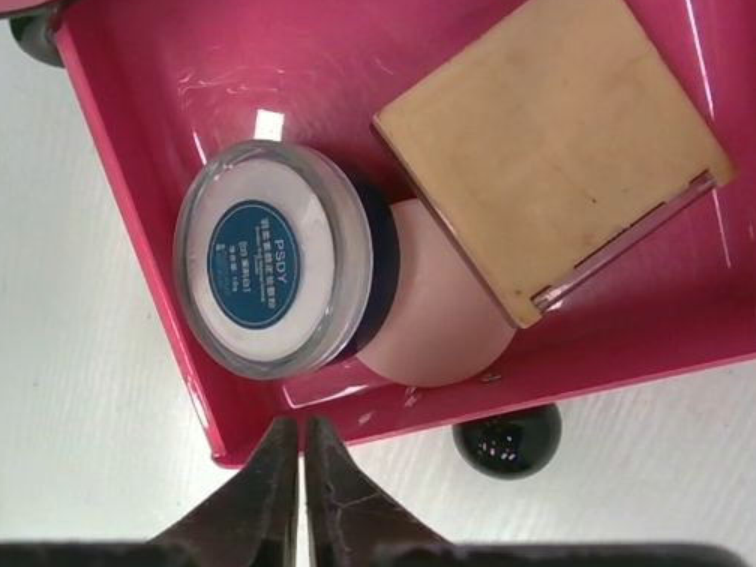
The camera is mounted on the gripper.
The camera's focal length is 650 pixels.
(1) If a wiper moved leftward across the whole photo, which would it pass later, the black knob at (506, 443) or the small round compact at (288, 261)?
Solution: The small round compact.
(2) Would the black knob at (506, 443) appear on the left or right if this photo were shown unmirrored?
Solution: Right.
(3) The left gripper takes the black knob at (506, 443) and the right gripper takes the small round compact at (288, 261), both held across their width. Which gripper is opened further, left arm or right arm?
Solution: Right arm.
